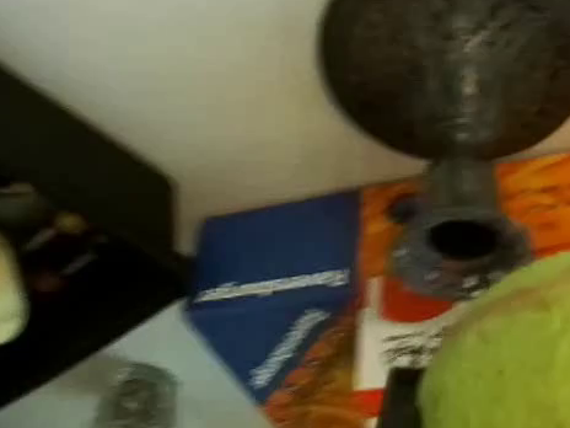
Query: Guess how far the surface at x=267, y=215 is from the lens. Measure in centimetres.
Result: approx. 37.0 centimetres
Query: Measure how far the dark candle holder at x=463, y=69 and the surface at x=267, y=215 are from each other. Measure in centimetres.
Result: approx. 11.8 centimetres
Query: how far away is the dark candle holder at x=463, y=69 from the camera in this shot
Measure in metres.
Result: approx. 0.282 metres
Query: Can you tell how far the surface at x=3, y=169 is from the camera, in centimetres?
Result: approx. 30.3 centimetres
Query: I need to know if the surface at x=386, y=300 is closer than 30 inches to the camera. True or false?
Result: true
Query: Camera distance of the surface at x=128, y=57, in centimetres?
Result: approx. 32.8 centimetres
